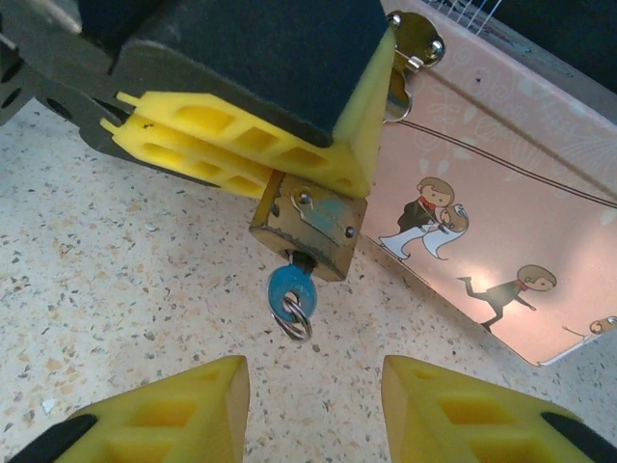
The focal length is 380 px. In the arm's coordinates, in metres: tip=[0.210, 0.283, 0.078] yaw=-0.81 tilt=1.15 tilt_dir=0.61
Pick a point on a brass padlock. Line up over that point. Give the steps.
Brass padlock: at (308, 224)
Spot straight below the gripper: (260, 429)
Error right in the image ≈ -0.007 m, ignoring height (the point only appears right of the landing spot because of the viewpoint)
Error up in the image ≈ 0.030 m
Image right, in the arm's axes = (cos(yaw), sin(yaw)) = (cos(-0.81), sin(-0.81)) = (0.689, -0.724)
Image up, in the arm's axes = (-sin(yaw), cos(yaw)) = (0.724, 0.689)
Move = error right × image right + error up × image up = -0.007 × (0.689, -0.724) + 0.030 × (0.724, 0.689) = (0.017, 0.026) m
New position = tip + move = (0.210, 0.283) + (0.017, 0.026) = (0.227, 0.309) m
Length of the move = √(0.017² + 0.026²) = 0.031 m
Lined up before the move (within 0.02 m)? 0.031 ≥ 0.02, so no
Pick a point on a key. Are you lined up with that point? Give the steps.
Key: at (290, 287)
Spot straight below the gripper: (260, 429)
Error right in the image ≈ -0.010 m, ignoring height (the point only appears right of the landing spot because of the viewpoint)
Error up in the image ≈ 0.017 m
Image right, in the arm's axes = (cos(yaw), sin(yaw)) = (cos(-0.81), sin(-0.81)) = (0.689, -0.724)
Image up, in the arm's axes = (-sin(yaw), cos(yaw)) = (0.724, 0.689)
Move = error right × image right + error up × image up = -0.010 × (0.689, -0.724) + 0.017 × (0.724, 0.689) = (0.005, 0.019) m
New position = tip + move = (0.210, 0.283) + (0.005, 0.019) = (0.215, 0.302) m
Length of the move = √(0.005² + 0.019²) = 0.01965 m
Lined up (within 0.02 m)? 0.01965 < 0.02, so yes
